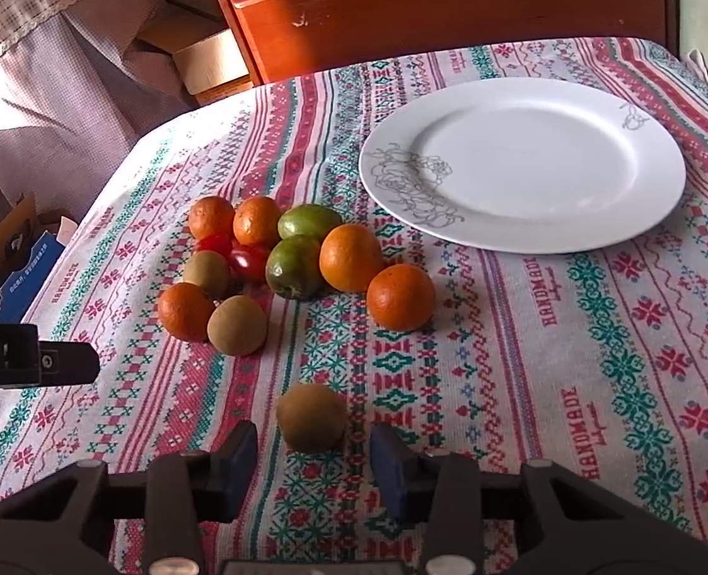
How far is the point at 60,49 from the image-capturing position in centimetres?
46.2

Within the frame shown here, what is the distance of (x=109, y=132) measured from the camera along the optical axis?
549mm

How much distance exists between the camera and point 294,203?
30.0 centimetres

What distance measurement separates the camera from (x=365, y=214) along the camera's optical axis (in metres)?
0.274

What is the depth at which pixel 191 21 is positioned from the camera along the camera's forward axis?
0.712 m

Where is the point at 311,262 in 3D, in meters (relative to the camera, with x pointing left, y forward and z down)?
(0.020, 0.227, -0.012)

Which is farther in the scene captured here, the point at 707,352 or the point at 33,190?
the point at 33,190

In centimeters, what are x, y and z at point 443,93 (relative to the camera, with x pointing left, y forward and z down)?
(-7.1, 33.8, -15.0)

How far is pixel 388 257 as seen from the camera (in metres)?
0.242

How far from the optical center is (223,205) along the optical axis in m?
0.282

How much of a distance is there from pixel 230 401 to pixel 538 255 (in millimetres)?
159

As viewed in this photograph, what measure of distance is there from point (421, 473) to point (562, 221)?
17.2 centimetres

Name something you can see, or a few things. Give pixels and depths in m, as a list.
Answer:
- empty white plate (526, 163): 0.269 m

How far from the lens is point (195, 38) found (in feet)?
2.151

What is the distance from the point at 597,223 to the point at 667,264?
0.139 ft

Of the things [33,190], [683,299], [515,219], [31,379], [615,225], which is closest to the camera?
[31,379]

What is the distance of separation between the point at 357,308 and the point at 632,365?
128 mm

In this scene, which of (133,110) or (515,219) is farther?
(133,110)
